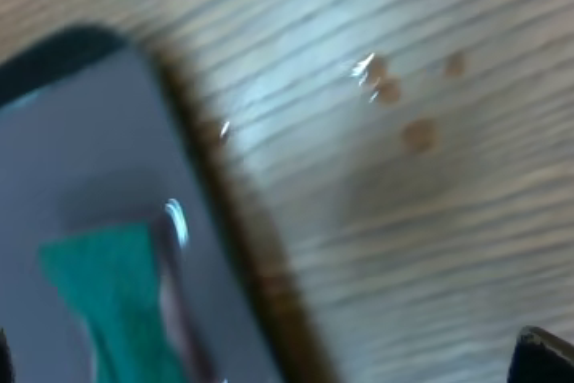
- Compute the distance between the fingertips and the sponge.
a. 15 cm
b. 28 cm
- a.
